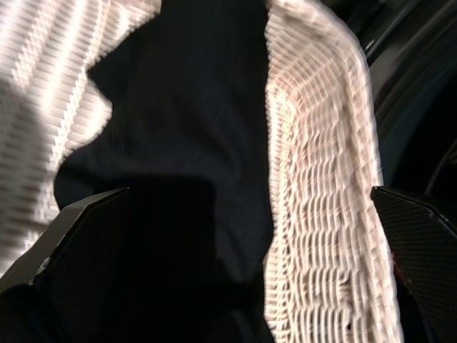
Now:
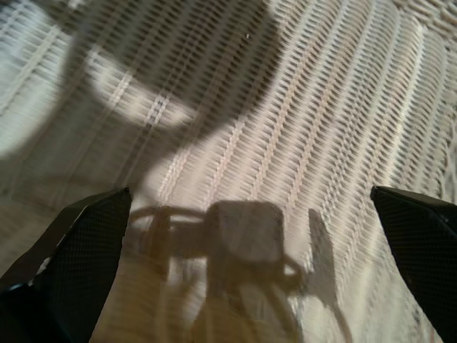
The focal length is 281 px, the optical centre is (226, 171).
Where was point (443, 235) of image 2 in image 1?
on the gripper
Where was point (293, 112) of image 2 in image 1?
hidden
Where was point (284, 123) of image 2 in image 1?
hidden
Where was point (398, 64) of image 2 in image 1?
hidden
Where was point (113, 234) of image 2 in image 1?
on the gripper
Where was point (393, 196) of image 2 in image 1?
on the gripper
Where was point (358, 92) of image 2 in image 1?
hidden
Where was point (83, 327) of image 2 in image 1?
on the gripper
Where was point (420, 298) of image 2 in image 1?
on the gripper
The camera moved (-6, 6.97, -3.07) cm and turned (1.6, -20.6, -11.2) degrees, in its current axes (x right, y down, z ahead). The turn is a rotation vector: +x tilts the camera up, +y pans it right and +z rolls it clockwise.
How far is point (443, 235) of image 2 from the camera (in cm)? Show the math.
Match in image 1: it moves with the camera, so can't triangulate
Depth by eye ≈ 7.1 cm
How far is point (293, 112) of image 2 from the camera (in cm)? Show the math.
Match in image 1: hidden, so can't triangulate
Depth by eye ≈ 19.4 cm
